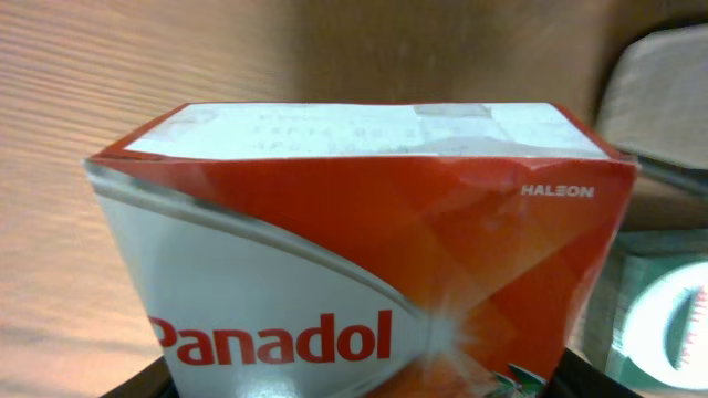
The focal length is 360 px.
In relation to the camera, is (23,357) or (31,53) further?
(23,357)

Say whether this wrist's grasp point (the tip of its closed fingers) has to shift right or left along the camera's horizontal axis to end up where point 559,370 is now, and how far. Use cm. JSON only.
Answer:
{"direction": "right", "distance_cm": 3.7}

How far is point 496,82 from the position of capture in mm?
141

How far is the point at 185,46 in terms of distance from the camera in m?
0.145

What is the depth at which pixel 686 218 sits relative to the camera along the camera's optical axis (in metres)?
0.152

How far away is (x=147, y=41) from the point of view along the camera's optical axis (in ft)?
0.475

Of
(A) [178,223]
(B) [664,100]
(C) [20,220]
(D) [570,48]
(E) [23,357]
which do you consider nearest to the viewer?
(A) [178,223]

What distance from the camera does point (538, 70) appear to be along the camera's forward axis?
13.9 centimetres

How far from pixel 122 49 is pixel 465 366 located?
169mm

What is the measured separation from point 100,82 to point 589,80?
0.200m

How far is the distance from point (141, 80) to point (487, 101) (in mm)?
144

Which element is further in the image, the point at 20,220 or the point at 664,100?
the point at 20,220

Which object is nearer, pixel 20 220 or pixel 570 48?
pixel 570 48

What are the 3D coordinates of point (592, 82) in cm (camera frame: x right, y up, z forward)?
(9.2, 4.5, 13.9)

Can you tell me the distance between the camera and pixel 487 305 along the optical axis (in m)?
0.060

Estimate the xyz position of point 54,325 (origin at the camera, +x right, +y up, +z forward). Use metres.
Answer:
(-0.163, -0.069, 0.193)

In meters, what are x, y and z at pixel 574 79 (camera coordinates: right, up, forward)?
(0.085, 0.047, 0.139)

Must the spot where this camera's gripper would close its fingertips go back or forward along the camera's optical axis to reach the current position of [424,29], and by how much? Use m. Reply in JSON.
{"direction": "forward", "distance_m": 0.042}

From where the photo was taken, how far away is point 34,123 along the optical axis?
0.520 ft

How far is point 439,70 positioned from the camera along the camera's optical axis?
0.141m

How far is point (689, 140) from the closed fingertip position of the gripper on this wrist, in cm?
10.4

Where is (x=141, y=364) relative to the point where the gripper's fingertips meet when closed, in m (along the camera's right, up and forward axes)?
(-0.118, -0.058, 0.102)

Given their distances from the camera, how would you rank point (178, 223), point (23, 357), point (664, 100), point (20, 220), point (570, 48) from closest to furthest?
point (178, 223) → point (664, 100) → point (570, 48) → point (20, 220) → point (23, 357)

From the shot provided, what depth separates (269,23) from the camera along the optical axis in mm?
140

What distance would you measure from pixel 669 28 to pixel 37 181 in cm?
27.3

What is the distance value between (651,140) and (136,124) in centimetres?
19.2

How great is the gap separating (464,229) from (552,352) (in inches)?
1.18
